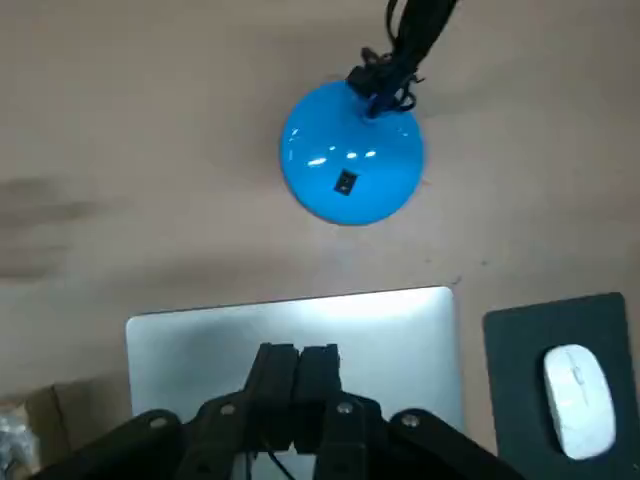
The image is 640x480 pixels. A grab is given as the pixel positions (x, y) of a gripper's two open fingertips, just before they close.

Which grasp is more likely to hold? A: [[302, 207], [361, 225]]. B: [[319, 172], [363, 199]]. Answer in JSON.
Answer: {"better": "B", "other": "misses"}

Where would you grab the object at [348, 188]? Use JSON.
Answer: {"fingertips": [[324, 177], [360, 193]]}

